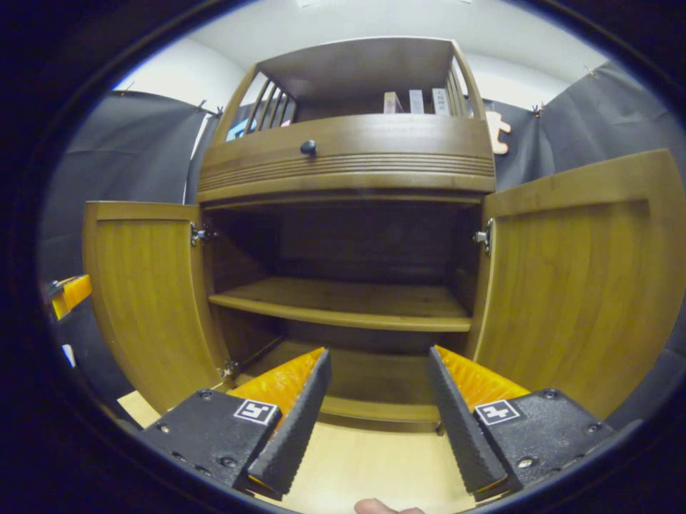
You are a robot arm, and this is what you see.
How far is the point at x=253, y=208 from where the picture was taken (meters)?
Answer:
about 0.459 m
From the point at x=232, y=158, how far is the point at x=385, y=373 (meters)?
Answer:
about 0.712 m
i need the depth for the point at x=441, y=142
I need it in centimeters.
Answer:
about 27.9 cm
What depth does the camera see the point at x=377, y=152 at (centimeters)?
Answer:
about 30.7 cm
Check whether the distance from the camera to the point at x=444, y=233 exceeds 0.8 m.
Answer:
no
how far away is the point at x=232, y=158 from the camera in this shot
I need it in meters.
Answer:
about 0.383 m
